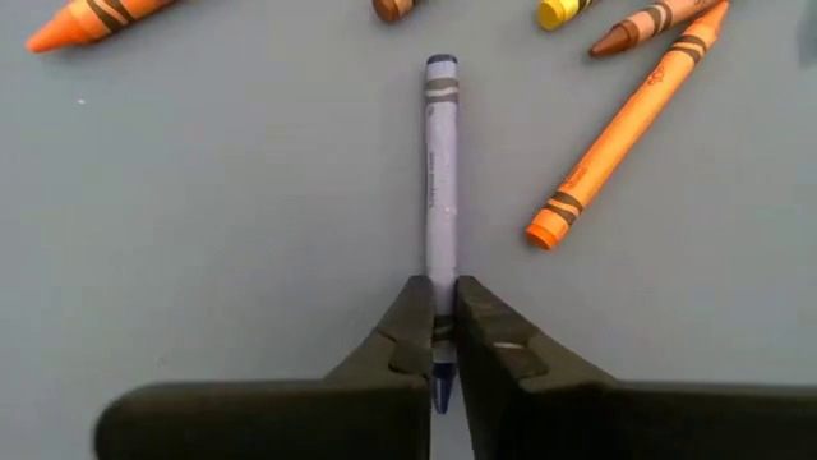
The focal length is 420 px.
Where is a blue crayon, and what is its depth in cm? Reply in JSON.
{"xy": [441, 168], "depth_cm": 10.5}
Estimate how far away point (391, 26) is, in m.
0.110
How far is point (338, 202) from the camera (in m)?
0.106
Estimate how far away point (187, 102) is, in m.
0.104
